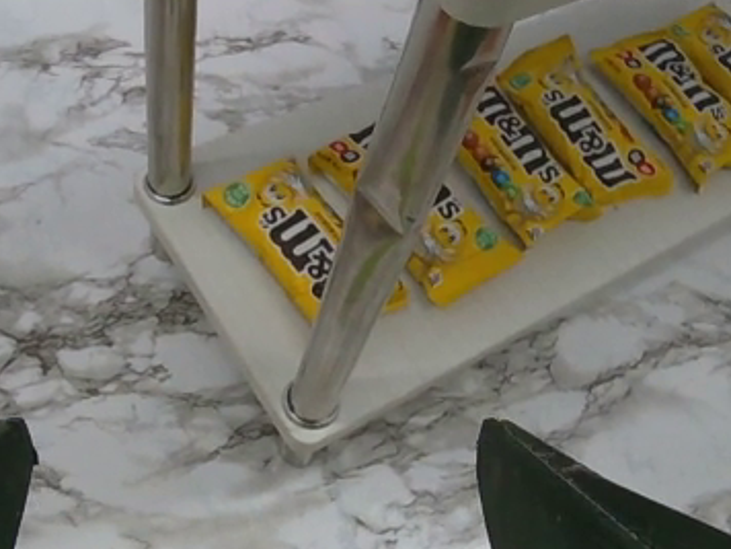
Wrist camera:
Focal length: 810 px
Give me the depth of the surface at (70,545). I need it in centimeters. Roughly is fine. 41 cm.
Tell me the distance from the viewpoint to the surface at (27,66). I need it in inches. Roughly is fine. 23 in.
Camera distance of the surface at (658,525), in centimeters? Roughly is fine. 10 cm.
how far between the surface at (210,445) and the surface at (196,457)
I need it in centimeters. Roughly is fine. 1 cm.
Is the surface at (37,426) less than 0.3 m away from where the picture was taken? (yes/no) No.
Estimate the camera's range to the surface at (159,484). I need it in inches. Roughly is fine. 17 in.
